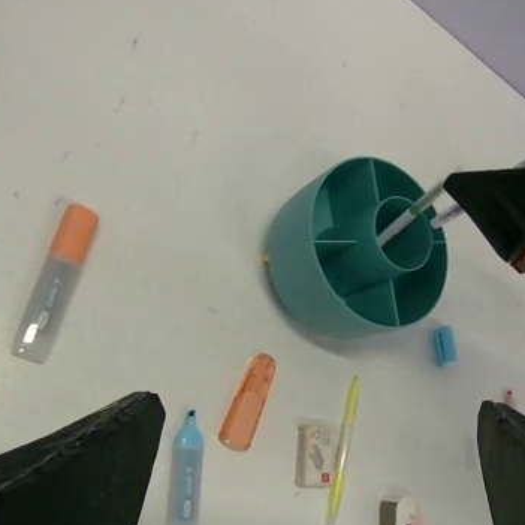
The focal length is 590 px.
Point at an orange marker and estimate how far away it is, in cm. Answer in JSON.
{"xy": [38, 328], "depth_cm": 41.3}
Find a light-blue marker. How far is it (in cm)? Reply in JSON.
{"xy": [187, 443], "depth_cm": 45.9}
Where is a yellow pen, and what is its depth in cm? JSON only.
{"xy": [355, 386], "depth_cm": 57.1}
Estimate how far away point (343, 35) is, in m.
0.62
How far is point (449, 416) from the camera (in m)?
0.64
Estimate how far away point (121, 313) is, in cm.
45.4
